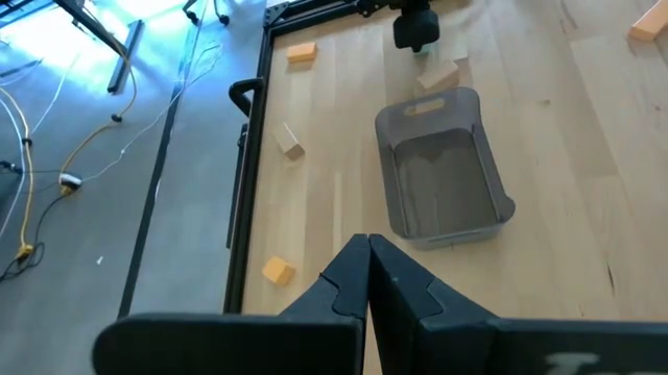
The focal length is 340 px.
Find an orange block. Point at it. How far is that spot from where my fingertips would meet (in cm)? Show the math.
Where the fingertips would meet: pixel (368, 250), depth ≈ 11.0 cm
Orange block: pixel (279, 270), depth ≈ 49.6 cm
Ahead = object depth - fingertip depth = 49.6 - 11.0 = 38.6 cm
Right of the fingertips ≈ -9.5 cm
Down from the fingertips ≈ 9.7 cm
Total distance = √(ahead² + right² + down²) = √(38.6² + (-9.5)² + 9.7²) = 40.9 cm
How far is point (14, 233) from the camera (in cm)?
231.2
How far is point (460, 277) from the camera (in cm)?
43.4
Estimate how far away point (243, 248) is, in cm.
55.4
